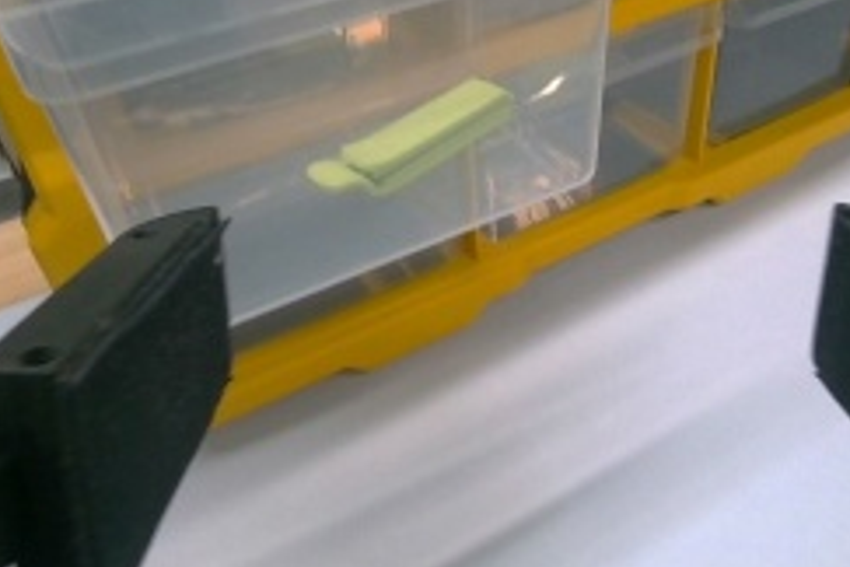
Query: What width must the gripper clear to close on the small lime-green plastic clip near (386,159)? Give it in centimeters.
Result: About 1.3 centimeters
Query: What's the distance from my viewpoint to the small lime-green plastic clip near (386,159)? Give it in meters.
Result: About 0.164 meters
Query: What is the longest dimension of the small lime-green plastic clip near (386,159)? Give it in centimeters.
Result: About 4.4 centimeters
